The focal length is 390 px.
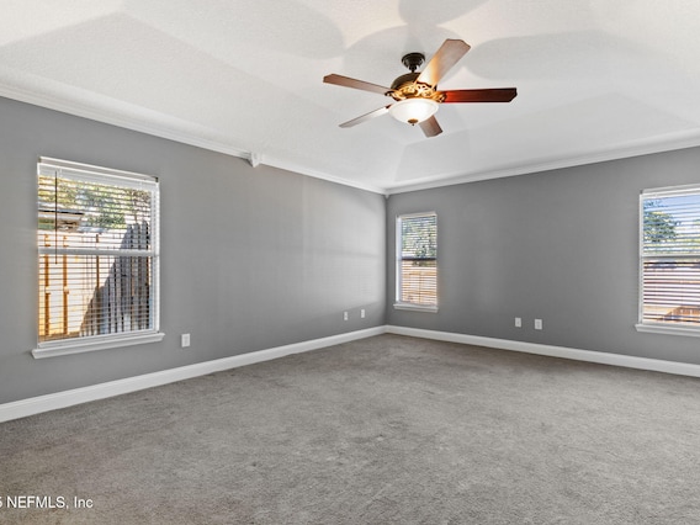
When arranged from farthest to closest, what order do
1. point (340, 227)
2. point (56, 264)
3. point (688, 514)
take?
point (340, 227) → point (56, 264) → point (688, 514)

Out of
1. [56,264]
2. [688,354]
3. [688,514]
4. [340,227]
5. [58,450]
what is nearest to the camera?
[688,514]

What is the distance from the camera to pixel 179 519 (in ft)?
5.88

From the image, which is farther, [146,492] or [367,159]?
[367,159]

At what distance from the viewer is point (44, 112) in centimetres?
317

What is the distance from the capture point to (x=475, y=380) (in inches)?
155

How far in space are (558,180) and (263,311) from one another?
162 inches

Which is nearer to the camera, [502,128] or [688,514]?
[688,514]

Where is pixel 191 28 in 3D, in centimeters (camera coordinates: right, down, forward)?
(-105, -155, 257)

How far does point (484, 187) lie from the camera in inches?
222

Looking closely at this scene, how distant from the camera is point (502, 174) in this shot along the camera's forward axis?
5437mm

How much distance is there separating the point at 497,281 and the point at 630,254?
5.22 ft

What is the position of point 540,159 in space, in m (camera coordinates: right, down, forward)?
(2.42, -1.31, 4.92)

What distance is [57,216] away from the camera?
10.6ft

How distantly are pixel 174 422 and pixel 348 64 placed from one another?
303 cm

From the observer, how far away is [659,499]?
193cm

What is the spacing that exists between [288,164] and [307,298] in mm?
1811

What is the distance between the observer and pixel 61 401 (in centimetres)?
319

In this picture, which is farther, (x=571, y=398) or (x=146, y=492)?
(x=571, y=398)

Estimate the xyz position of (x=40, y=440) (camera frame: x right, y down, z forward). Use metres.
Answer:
(-2.08, 1.19, 2.60)

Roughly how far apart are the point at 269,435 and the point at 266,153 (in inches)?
126

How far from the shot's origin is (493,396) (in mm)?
3465

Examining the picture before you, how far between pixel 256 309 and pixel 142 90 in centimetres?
257
